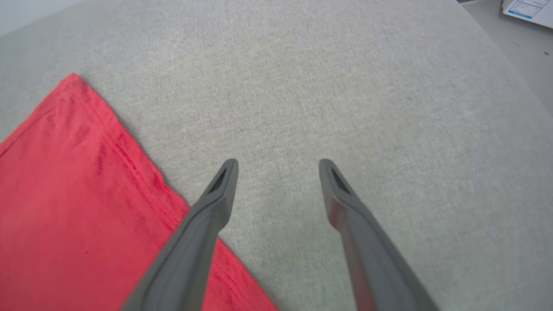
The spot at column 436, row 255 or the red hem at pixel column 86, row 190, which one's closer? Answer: spot at column 436, row 255
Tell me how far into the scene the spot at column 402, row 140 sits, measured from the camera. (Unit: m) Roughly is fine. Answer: 0.16
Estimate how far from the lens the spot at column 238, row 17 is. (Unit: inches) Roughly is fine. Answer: 9
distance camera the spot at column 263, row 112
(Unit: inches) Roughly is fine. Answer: 7
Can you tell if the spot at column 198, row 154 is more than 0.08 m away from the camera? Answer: yes
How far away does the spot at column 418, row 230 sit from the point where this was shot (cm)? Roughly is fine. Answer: 14
